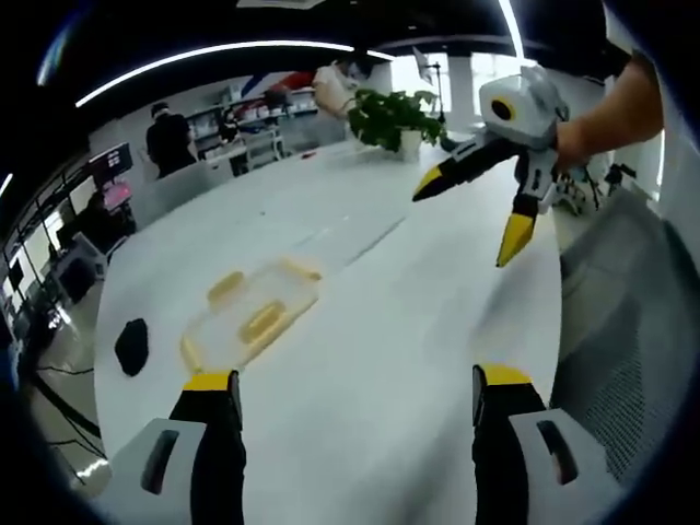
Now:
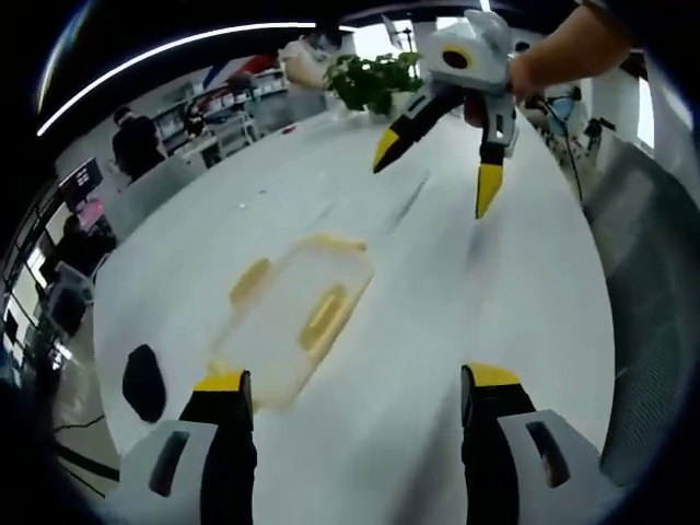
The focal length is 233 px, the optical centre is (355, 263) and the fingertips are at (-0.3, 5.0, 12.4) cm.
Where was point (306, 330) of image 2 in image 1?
[246, 329]
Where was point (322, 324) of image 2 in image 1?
[260, 327]
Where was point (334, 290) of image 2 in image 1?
[275, 304]
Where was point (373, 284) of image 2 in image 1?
[315, 308]
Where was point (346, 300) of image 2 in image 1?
[283, 315]
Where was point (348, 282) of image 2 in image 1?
[290, 303]
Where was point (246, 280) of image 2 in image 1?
[220, 287]
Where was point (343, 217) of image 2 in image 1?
[317, 246]
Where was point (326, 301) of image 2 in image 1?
[266, 310]
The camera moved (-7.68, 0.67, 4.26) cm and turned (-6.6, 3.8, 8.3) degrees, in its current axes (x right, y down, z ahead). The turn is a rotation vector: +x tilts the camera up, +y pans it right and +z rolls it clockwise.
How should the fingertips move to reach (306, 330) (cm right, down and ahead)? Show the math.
In image 1: (246, 329)
Lens distortion: too large to triangulate
Estimated depth ≈ 16.2 cm
Right of the camera ≈ -3.6 cm
Down from the camera ≈ 4.9 cm
Offset = (right, down, depth) - fingertips = (-3.6, 4.9, 16.2) - (-0.3, 5.0, 12.4) = (-3.3, -0.1, 3.8) cm
Would the fingertips close on that exact spot? no
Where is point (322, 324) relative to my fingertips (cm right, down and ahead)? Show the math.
In image 1: (260, 327)
Lens distortion: too large to triangulate
Estimated depth ≈ 17.3 cm
Right of the camera ≈ -2.6 cm
Down from the camera ≈ 4.7 cm
Offset = (right, down, depth) - fingertips = (-2.6, 4.7, 17.3) - (-0.3, 5.0, 12.4) = (-2.3, -0.3, 4.9) cm
Would the fingertips close on that exact spot? no
